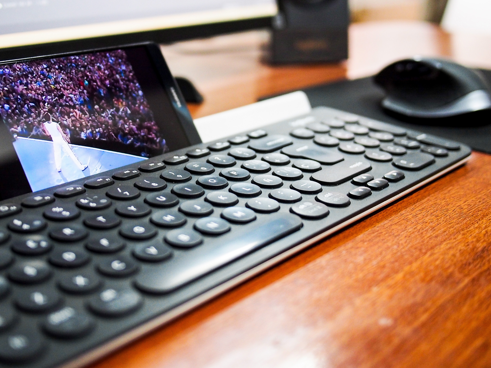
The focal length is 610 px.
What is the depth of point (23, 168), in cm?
31.2
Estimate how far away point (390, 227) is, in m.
0.306
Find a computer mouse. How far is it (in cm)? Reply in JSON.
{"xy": [436, 93], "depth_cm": 47.0}
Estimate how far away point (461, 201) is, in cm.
33.4
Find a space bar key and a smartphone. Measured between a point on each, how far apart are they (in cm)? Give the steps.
Space bar key: pixel (214, 256), depth: about 25.9 cm
Smartphone: pixel (60, 116), depth: about 33.5 cm
Offset across the image: about 10.4 cm
Depth offset = 33.5 - 25.9 = 7.6 cm
Straight-line distance = sqrt(offset across the image^2 + depth offset^2) = sqrt(10.4^2 + 7.6^2) = 12.9 cm
